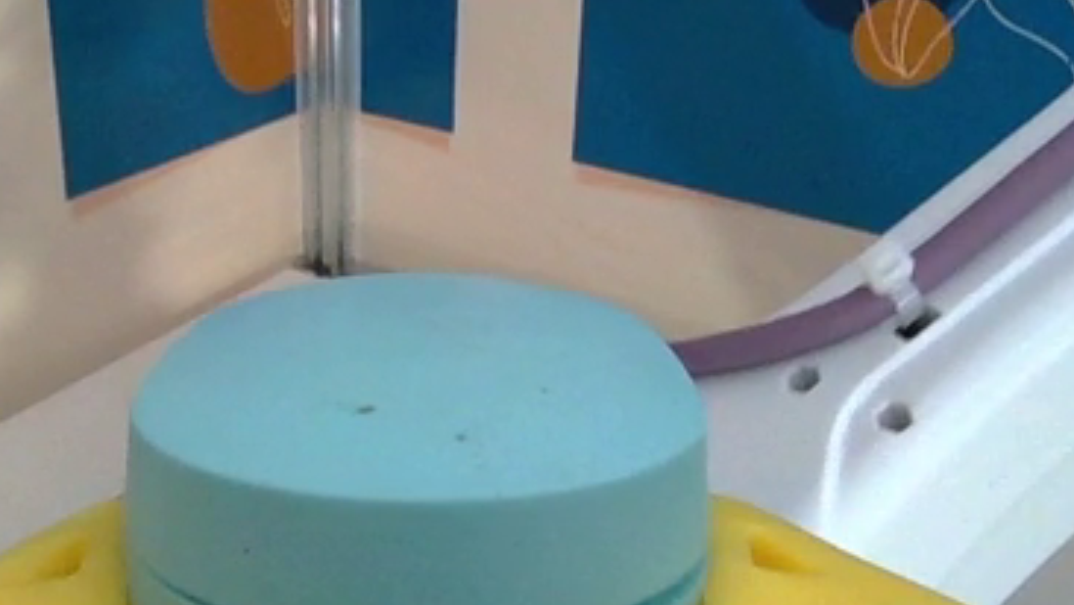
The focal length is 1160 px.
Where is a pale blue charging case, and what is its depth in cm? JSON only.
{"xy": [418, 494], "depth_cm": 6.1}
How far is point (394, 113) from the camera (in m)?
0.996
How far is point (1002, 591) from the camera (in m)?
0.200
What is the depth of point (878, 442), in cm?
19.4
